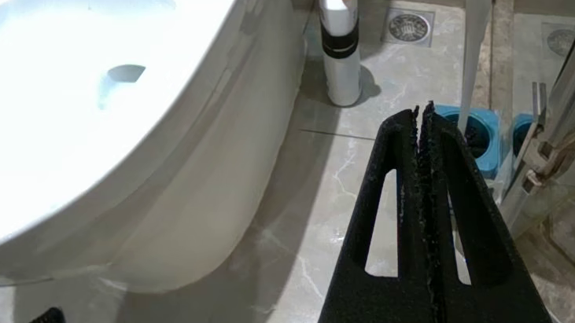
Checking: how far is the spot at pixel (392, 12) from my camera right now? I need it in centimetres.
About 101 centimetres

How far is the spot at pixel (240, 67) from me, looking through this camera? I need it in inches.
About 22 inches

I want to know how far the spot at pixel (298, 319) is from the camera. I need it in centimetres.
About 72 centimetres

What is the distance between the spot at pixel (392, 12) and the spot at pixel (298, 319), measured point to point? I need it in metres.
About 0.64 metres

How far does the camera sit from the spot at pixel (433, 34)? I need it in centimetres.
About 97 centimetres

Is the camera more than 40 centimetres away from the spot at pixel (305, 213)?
Yep

